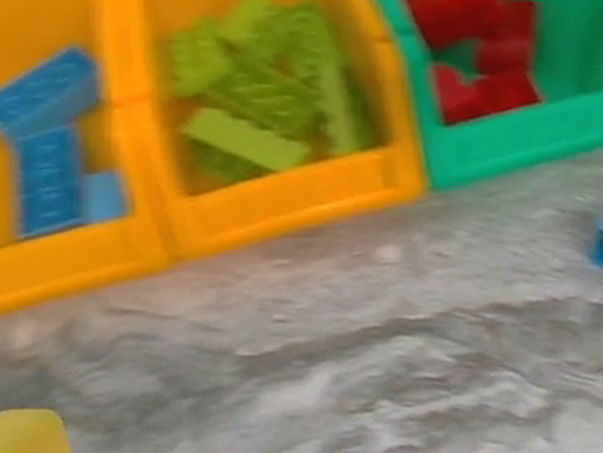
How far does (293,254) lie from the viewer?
1.238 ft

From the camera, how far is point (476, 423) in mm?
318

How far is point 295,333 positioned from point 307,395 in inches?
1.20

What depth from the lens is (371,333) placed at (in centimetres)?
34.8

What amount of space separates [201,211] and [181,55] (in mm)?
119

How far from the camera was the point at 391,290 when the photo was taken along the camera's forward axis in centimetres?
35.8

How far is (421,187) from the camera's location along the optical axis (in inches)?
13.72

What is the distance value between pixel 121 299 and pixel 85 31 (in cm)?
16.1

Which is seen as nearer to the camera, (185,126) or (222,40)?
(185,126)

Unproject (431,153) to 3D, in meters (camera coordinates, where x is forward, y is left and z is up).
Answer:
(0.341, -0.061, 0.034)

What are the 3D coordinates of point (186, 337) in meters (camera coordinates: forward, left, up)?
(0.363, 0.052, -0.051)

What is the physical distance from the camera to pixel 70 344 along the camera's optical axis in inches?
14.57

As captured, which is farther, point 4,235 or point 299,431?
point 4,235

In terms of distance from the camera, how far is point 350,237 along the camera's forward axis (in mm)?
378

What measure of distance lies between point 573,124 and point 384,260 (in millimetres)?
115

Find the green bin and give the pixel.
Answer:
(566,128)

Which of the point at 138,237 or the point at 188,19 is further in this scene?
the point at 188,19

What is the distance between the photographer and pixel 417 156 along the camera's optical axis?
1.128 ft
